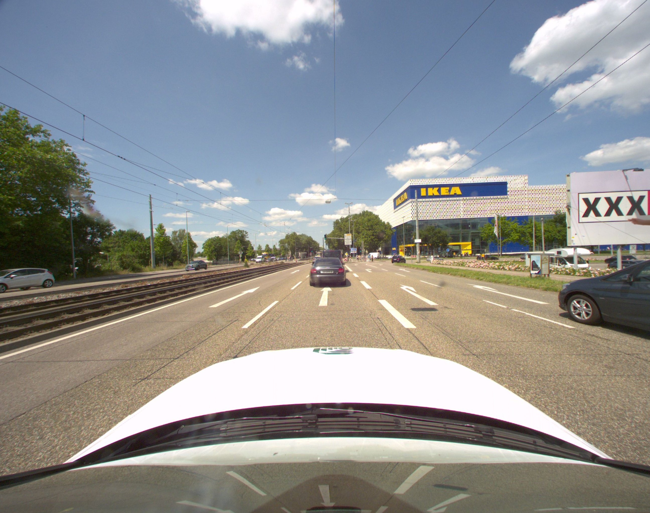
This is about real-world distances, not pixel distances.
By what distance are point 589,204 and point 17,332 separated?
79.0 feet

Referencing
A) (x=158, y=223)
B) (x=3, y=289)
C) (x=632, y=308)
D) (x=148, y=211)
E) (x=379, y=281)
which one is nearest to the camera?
(x=632, y=308)

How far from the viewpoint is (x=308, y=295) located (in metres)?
9.27

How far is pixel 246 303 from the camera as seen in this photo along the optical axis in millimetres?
7910

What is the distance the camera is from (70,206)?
21.7m

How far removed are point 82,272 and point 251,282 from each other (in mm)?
26651

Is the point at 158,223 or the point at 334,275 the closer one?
the point at 334,275

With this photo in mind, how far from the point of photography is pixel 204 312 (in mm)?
6767

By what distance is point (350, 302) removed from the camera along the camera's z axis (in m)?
7.85

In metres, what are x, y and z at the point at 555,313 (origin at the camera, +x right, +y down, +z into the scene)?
(5.67, 1.45, 6.11)

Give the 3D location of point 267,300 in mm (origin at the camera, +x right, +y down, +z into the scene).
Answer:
(-2155, 1544, 8427)

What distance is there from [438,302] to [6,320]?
12.5m

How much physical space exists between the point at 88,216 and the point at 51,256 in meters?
6.13

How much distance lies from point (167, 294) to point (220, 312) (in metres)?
5.06

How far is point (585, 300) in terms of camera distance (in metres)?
5.23

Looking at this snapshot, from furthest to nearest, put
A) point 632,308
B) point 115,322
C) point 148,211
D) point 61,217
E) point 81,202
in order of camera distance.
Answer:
1. point 148,211
2. point 81,202
3. point 61,217
4. point 115,322
5. point 632,308

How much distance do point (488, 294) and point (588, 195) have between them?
11.6 metres

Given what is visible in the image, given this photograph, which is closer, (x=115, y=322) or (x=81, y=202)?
(x=115, y=322)

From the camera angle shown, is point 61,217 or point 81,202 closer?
point 61,217

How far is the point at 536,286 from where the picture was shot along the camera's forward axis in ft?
33.1

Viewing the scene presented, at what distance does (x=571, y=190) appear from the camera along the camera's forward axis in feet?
46.8

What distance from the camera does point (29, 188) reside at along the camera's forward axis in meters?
21.5

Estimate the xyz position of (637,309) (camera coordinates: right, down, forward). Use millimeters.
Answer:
(5416, 943, 4278)
